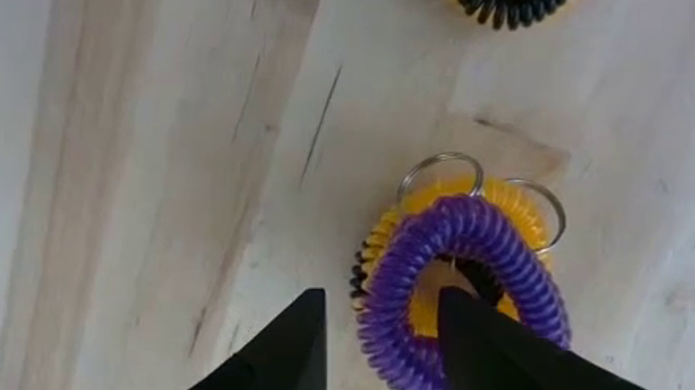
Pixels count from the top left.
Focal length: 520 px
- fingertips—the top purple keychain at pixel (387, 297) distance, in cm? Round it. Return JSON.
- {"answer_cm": 1}
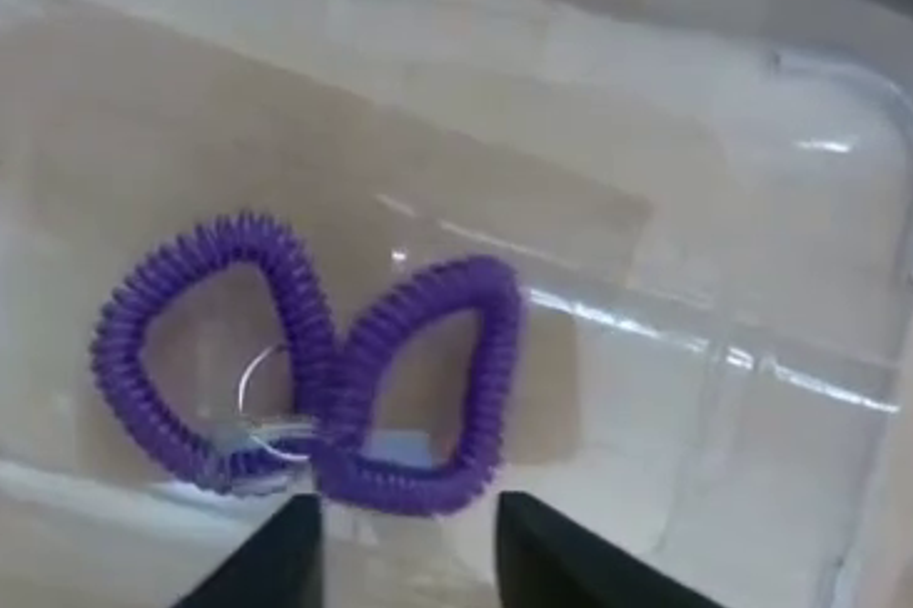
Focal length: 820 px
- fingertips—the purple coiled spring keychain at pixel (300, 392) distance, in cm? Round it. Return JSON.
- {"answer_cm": 6}
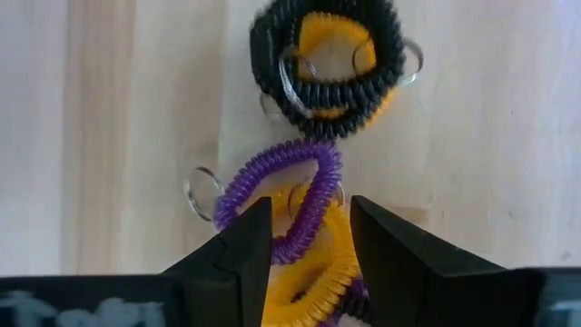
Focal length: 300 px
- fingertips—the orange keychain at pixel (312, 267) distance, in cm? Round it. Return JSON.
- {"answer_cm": 2}
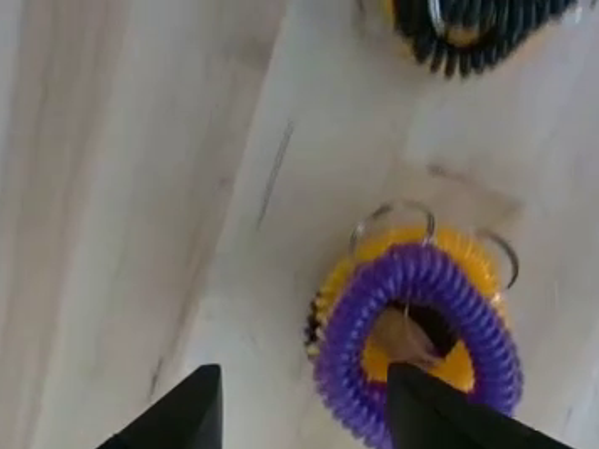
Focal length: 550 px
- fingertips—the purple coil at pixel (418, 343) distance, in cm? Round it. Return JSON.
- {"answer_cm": 5}
